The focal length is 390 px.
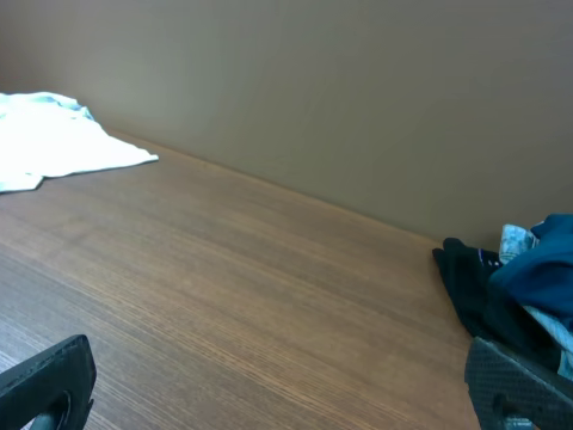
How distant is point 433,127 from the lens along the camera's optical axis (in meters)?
0.539

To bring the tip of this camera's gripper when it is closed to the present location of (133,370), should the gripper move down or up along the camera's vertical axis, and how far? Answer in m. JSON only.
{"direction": "down", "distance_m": 0.084}

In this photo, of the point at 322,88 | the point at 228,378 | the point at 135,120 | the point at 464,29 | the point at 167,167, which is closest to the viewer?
the point at 228,378

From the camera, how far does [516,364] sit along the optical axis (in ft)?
0.252

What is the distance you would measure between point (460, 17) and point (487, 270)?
313 millimetres

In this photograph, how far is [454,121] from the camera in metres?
0.526

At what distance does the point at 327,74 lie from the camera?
56.7 centimetres

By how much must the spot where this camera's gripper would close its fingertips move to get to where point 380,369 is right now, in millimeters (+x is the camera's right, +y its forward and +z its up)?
(83, 249, -103)

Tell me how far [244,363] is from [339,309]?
4.99 inches

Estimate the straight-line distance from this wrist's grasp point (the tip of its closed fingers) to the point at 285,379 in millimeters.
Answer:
242

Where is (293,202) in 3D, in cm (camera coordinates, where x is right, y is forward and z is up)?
(1.1, 62.7, 2.0)

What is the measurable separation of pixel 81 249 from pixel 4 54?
66.3cm

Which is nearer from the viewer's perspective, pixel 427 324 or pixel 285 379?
pixel 285 379

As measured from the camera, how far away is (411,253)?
54.8 centimetres

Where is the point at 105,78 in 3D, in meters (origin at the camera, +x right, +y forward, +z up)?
(-0.343, 0.732, 0.260)

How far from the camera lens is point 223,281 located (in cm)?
41.4

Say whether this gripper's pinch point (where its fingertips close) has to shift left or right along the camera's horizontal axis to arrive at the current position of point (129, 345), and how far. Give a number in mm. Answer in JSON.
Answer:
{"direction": "left", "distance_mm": 128}

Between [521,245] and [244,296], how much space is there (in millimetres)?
313

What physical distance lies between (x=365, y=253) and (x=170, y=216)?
26.6cm

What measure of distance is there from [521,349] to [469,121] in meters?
0.302

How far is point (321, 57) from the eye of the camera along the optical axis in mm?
562

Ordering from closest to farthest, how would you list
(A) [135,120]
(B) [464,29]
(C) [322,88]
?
(B) [464,29], (C) [322,88], (A) [135,120]

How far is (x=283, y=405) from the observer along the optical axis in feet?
0.965

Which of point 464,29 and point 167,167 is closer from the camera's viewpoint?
point 464,29

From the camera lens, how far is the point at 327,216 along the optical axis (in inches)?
23.62

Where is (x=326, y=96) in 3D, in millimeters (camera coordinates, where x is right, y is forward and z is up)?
(60, 581, 179)
